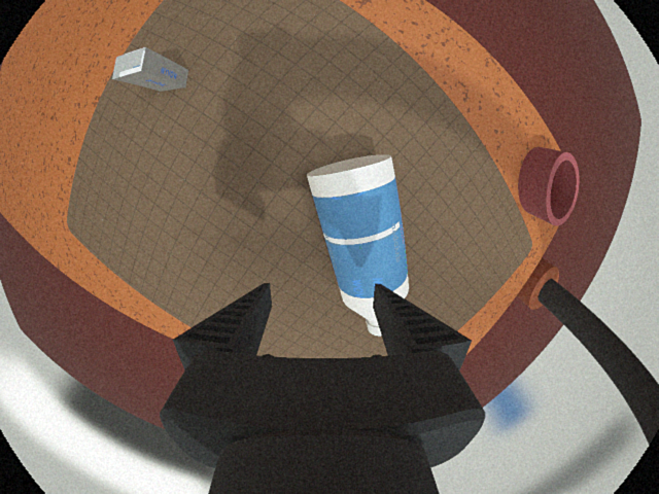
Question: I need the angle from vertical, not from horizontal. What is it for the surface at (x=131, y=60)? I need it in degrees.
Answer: 90

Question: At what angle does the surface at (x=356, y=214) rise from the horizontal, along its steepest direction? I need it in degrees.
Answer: 13

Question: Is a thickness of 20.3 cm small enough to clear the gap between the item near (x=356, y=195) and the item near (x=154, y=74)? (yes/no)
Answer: no

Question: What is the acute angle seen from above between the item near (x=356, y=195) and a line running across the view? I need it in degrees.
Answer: 76

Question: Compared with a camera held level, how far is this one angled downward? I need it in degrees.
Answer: 64

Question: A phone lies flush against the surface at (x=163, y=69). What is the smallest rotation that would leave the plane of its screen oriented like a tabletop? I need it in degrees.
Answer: 90

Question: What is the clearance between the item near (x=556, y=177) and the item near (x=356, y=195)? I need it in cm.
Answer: 18.7

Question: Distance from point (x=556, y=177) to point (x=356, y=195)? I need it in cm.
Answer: 31.6

